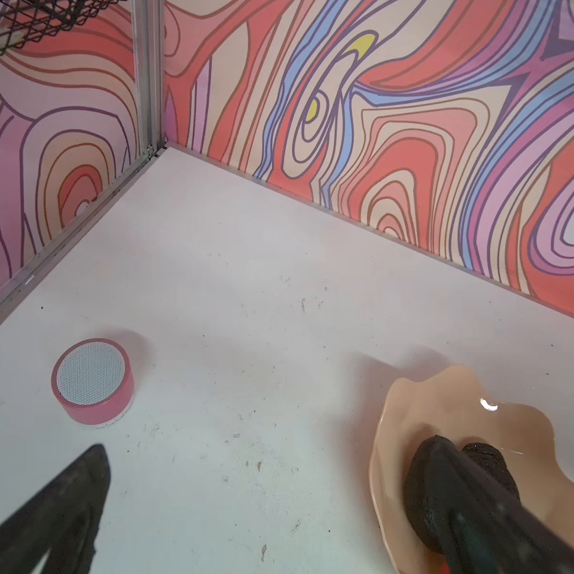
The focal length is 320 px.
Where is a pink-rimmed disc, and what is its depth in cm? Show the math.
Location: (92, 373)
Edge pixels: (83, 341), (101, 423)
Span in the image = √((101 − 83)² + (423 − 341)²) = 84 px
Physical span ≈ 7.1 cm
Distance = focal length × physical span / span in the image = 320 × 7.1 / 84 = 27.0 cm
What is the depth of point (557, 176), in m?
0.487
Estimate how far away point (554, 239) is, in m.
0.550
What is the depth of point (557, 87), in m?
0.421
